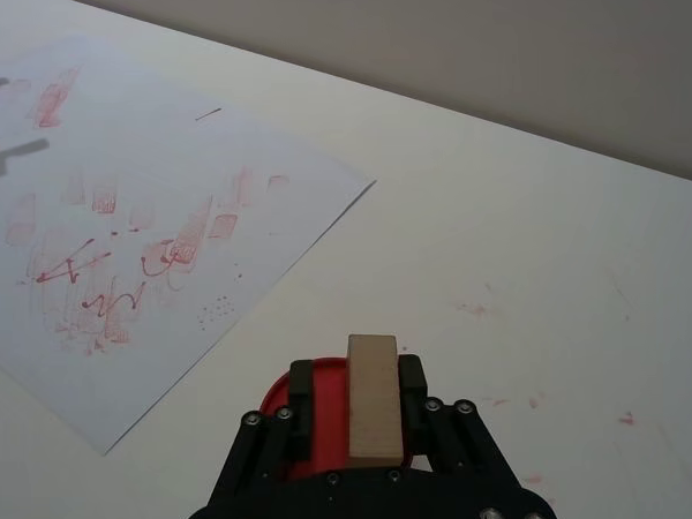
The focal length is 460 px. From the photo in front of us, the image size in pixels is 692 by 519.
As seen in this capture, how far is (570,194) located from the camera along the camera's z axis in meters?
0.305

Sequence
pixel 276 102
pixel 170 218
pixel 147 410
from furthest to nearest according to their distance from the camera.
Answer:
pixel 276 102, pixel 170 218, pixel 147 410

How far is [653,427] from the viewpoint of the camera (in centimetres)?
20.8

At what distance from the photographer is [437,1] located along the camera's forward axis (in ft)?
1.031

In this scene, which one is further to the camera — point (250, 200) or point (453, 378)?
point (250, 200)

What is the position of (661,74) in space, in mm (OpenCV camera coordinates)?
(211, -124, 299)

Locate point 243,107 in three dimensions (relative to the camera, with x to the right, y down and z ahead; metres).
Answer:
(-0.074, -0.111, 0.329)

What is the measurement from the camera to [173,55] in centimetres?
36.3

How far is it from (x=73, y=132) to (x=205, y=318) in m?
0.174

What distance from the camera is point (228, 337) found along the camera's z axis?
218 mm

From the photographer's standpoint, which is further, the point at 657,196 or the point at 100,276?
the point at 657,196

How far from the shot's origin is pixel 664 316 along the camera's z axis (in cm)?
24.9

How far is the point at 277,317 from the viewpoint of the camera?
22.6 centimetres

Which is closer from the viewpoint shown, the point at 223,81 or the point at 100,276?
the point at 100,276

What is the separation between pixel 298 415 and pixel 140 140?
232 millimetres

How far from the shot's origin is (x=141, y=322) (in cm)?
21.9

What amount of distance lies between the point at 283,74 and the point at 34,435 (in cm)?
29.4

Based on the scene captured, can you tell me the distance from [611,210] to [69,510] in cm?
33.5

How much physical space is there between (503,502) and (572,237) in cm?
21.9

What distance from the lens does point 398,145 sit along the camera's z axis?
32.0cm

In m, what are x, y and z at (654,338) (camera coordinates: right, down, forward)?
(0.164, 0.042, 0.239)

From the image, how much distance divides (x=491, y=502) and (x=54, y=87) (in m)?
0.373

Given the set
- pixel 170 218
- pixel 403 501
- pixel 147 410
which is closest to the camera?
pixel 403 501
